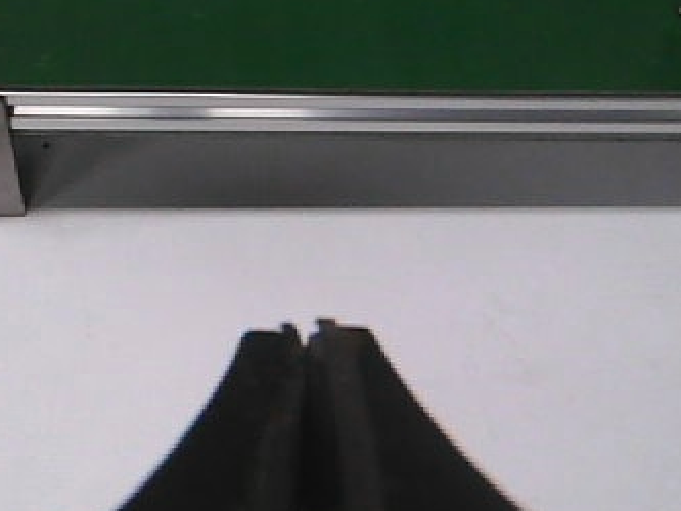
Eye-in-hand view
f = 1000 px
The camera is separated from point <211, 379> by 36.5 centimeters.
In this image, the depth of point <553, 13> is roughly 39.0 centimeters.
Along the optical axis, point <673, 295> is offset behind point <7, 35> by 5.9 centimeters.
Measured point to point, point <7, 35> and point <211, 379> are 14.3 centimeters apart.
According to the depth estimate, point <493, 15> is 38.5 centimeters from the camera.
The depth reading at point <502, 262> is 40.6 centimeters.
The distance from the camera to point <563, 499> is 35.5 centimeters.
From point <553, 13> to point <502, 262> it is 10.1 centimeters.
